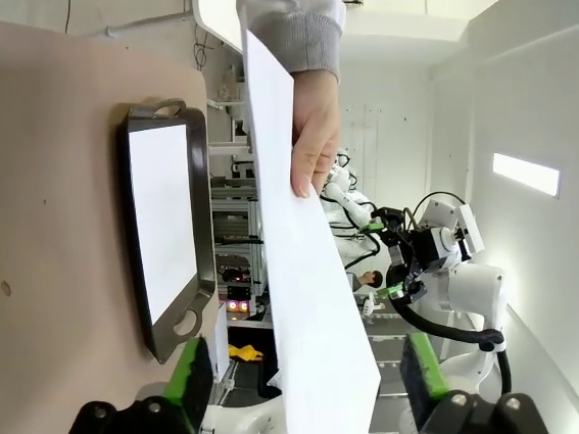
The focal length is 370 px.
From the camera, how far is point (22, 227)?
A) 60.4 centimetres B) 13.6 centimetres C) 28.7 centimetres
C
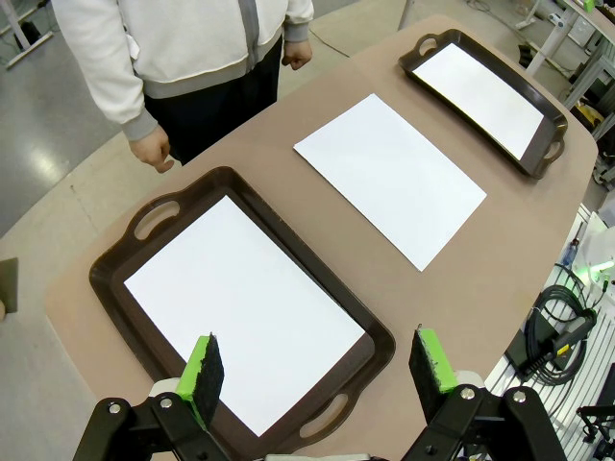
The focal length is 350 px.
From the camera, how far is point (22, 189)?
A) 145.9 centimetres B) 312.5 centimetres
A
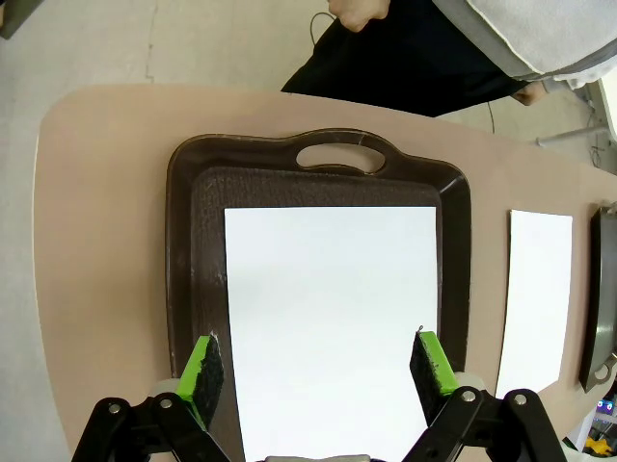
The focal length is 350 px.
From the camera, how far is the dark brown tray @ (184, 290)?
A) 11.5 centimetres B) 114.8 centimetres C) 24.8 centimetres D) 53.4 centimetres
C
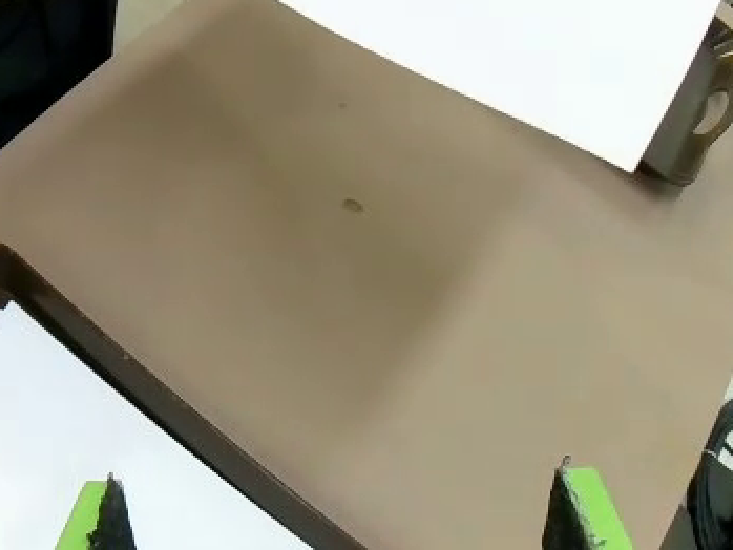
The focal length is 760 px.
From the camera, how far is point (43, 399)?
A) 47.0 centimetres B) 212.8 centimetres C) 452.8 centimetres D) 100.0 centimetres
A
